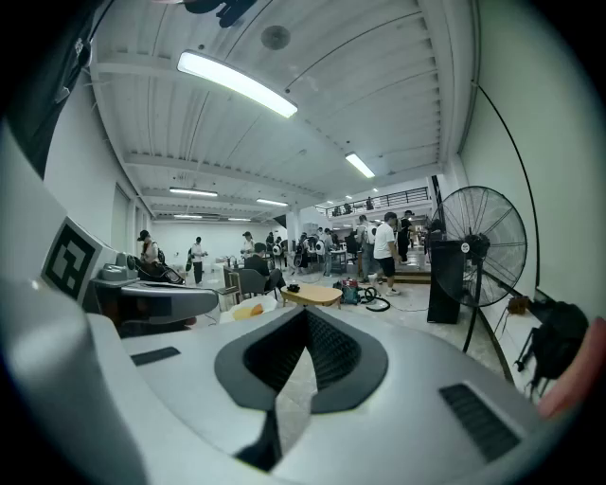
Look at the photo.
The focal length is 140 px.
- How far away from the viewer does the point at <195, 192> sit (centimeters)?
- 309.0 centimeters
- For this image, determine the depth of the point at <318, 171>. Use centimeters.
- 356.4 centimeters
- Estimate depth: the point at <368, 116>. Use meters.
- 1.682 meters
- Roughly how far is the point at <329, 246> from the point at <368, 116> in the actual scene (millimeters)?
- 3708 millimeters
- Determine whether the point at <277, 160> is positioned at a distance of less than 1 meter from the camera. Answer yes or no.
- no
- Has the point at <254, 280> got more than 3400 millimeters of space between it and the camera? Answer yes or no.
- no
